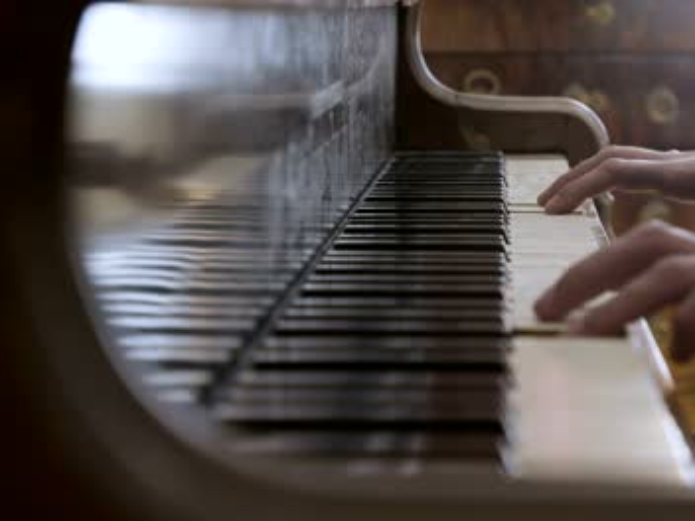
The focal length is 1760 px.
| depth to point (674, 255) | 0.631 m. |
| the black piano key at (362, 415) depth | 0.571 m. |
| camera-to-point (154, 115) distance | 0.583 m. |
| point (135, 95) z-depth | 0.566 m. |
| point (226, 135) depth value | 0.644 m. |
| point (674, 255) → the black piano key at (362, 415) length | 0.134 m. |
